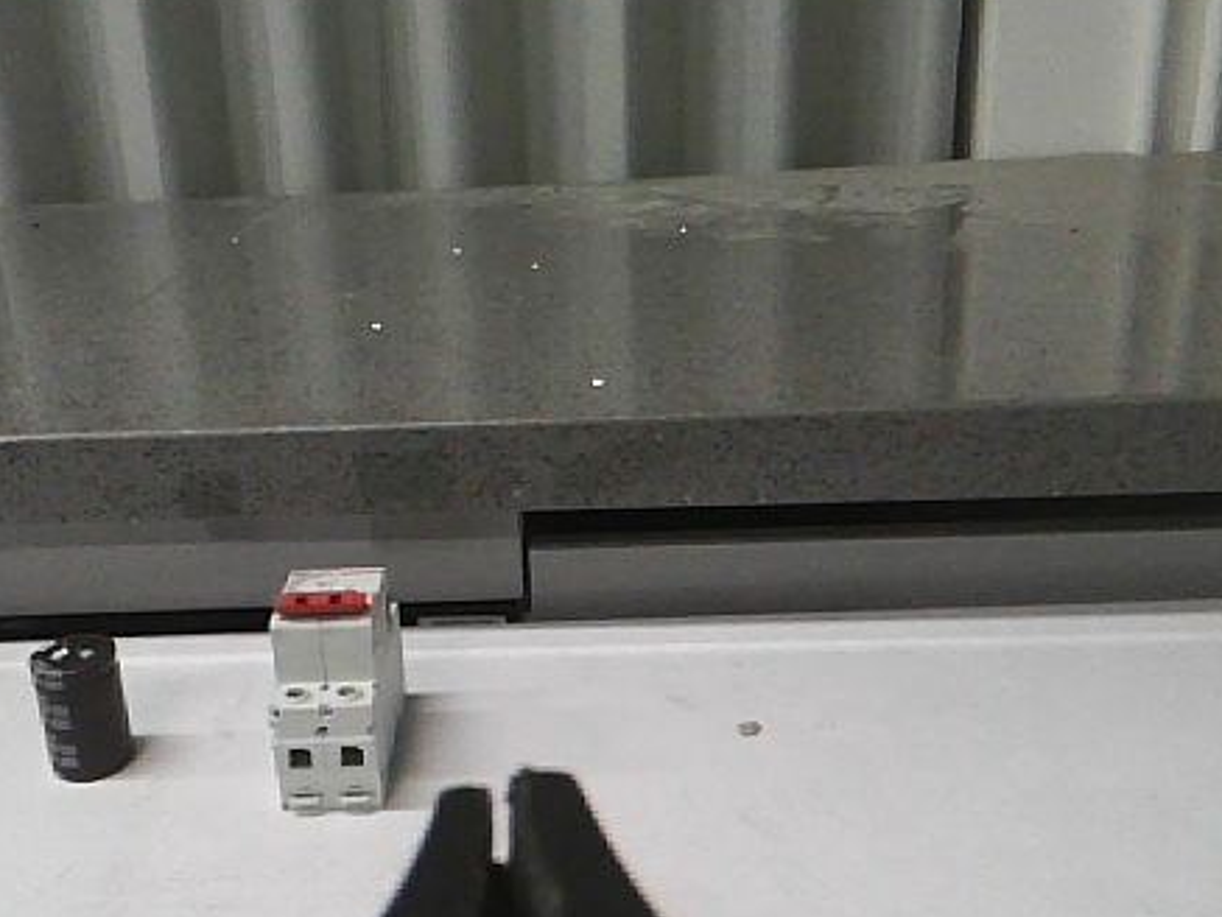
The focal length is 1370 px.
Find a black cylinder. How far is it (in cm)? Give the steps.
Pixel: (76, 680)
Edges: (68, 639), (99, 778)
Apparent size = √((99 − 68)² + (778 − 639)²) = 142 px
Physical size ≈ 5.2 cm
Depth = focal length × physical size ÷ apparent size = 1370 × 5.2 ÷ 142 = 50.2 cm
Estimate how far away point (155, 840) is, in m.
0.461
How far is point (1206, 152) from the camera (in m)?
1.053
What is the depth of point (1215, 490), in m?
0.540
